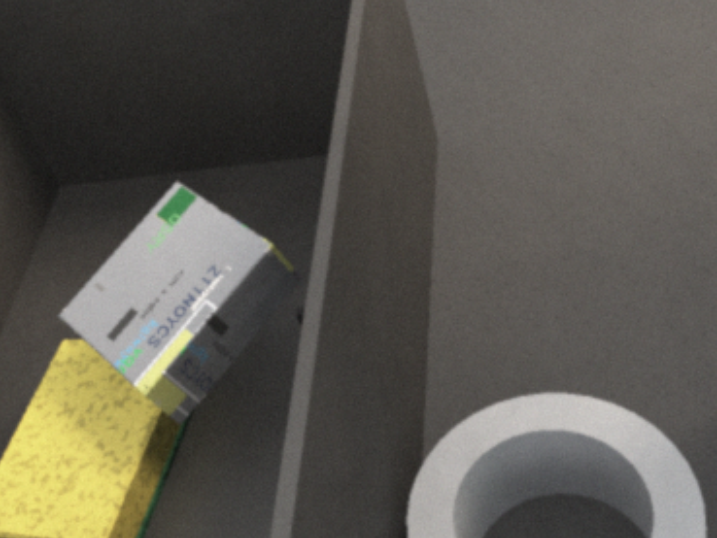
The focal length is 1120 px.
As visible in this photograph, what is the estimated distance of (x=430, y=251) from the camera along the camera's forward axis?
61.6cm

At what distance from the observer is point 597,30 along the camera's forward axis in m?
0.726

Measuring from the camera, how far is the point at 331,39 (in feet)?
2.070

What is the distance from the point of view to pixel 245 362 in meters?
0.595

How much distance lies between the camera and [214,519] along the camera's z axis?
53.3 cm

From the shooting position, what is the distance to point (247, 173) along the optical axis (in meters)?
0.701

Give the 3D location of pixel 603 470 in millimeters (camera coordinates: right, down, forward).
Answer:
(101, 83, 480)

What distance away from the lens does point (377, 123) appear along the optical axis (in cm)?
50.5

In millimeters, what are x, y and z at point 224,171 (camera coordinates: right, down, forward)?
(-86, -62, 708)

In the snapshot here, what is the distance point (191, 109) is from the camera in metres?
0.678

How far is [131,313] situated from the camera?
1.760 ft
